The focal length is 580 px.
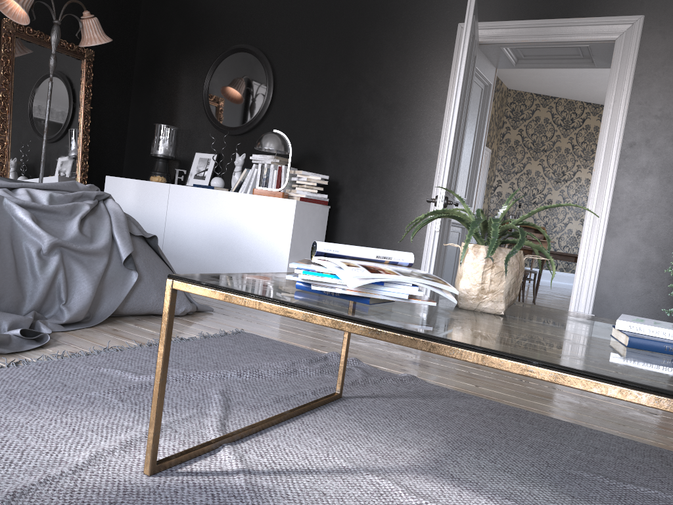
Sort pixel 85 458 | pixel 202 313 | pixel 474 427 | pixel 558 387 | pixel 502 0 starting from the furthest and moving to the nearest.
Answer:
pixel 502 0 → pixel 202 313 → pixel 558 387 → pixel 474 427 → pixel 85 458

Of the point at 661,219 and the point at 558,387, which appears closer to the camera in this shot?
the point at 558,387

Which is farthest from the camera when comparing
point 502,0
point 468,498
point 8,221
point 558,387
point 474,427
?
point 502,0

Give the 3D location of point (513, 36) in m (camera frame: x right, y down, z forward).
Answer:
(1.42, -1.82, 4.66)

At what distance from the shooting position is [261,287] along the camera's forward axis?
1.56 metres

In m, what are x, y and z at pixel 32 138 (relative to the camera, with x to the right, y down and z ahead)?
(-3.00, -1.24, 5.74)

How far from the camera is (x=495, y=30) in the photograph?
15.5ft

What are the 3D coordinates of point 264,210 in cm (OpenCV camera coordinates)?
(-62, -47, 505)

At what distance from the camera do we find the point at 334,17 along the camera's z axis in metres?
5.46

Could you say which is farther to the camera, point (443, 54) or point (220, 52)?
point (220, 52)

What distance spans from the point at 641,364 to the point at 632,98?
12.1ft

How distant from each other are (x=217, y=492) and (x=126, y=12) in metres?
6.42

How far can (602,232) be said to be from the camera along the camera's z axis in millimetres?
4309

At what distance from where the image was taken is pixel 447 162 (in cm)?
387

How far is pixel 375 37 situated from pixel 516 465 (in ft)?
13.9

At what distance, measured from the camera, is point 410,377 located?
300 cm

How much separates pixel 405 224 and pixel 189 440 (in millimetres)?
3534

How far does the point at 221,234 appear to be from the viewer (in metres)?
5.29

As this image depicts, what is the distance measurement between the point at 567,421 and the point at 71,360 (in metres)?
2.25

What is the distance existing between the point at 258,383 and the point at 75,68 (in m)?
4.96

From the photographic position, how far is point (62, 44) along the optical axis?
591 cm

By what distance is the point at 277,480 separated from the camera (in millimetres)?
1678

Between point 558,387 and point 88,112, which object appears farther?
point 88,112
